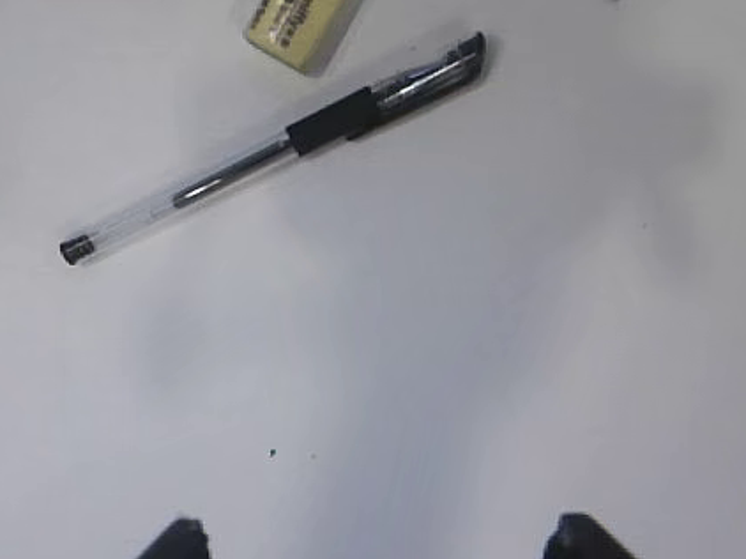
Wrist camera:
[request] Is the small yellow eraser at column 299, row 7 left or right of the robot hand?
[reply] left
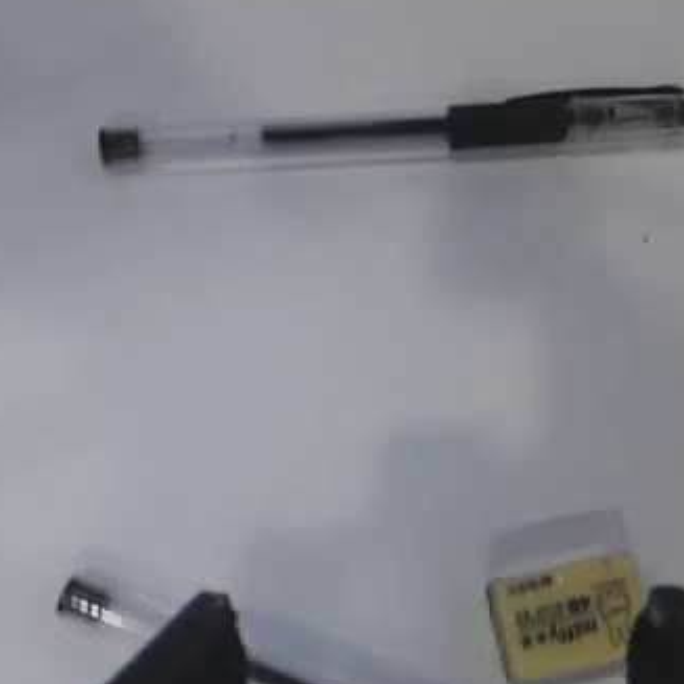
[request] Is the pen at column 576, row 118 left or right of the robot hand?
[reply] right
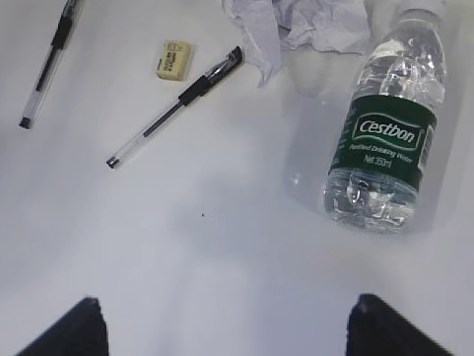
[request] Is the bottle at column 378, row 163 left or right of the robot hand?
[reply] right
